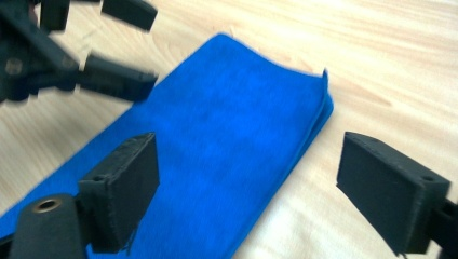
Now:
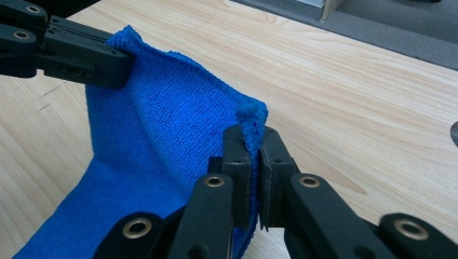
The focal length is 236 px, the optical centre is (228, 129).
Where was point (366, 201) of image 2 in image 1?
[391, 111]
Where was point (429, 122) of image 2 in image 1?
[457, 45]
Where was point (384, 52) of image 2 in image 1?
out of view
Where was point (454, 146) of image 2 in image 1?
out of view
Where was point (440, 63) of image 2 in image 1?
out of view
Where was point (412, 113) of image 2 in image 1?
[439, 39]
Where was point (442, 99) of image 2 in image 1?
out of view
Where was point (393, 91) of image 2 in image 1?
[421, 21]
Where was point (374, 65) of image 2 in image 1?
out of view
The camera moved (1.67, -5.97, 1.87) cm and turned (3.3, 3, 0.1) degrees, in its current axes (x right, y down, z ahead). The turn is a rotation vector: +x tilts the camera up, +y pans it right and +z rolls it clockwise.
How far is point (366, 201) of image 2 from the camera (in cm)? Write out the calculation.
Match in image 1: (391, 111)
Lens distortion: small
Without the rotation = (391, 111) rotated by (-3.3, -3, -0.1) degrees = (373, 125)
Parallax in y = 125 - 201 = -76 px
Pixels from centre = 125 - 129 = -4 px
Depth = (focal length * move down - pixels from centre * move ahead) / parallax = (236 * (-5.97) - (-4) * 1.87) / (-76) = (-1408.92 - (-7.48)) / (-76) = -1401.44 / (-76) = 18.4 cm
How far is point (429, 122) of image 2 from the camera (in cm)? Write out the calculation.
Match in image 1: (457, 45)
Lens distortion: small
Without the rotation = (457, 45) rotated by (-3.3, -3, -0.1) degrees = (430, 63)
Parallax in y = 63 - 122 = -59 px
Pixels from centre = 63 - 129 = -66 px
Depth = (focal length * move down - pixels from centre * move ahead) / parallax = (236 * (-5.97) - (-66) * 1.87) / (-59) = (-1408.92 - (-123.42)) / (-59) = -1285.5 / (-59) = 21.8 cm
